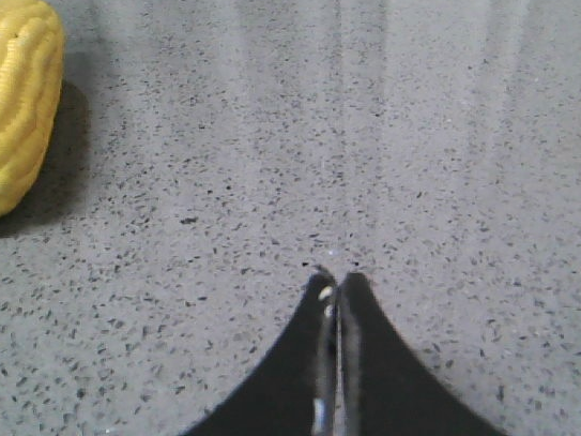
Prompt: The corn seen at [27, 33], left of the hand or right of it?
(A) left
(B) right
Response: (A)

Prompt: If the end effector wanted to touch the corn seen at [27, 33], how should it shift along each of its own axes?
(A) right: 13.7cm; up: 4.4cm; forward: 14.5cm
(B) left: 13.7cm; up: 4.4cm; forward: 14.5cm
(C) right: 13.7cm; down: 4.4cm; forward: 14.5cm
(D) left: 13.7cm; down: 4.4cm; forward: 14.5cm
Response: (B)

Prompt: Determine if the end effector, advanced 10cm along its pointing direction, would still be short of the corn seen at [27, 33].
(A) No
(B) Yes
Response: (B)

